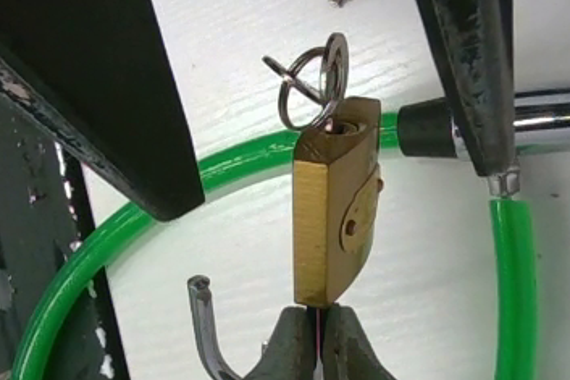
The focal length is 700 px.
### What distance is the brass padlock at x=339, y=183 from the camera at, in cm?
It's 12.8 centimetres away.

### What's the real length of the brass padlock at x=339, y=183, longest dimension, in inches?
Somewhere around 1.5 inches.

